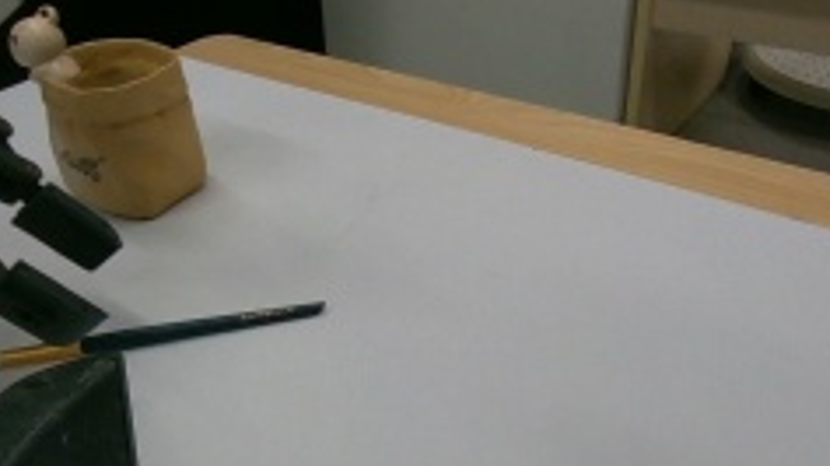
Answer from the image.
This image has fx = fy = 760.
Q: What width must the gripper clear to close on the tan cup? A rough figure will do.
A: 7cm
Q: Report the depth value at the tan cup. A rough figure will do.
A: 39cm
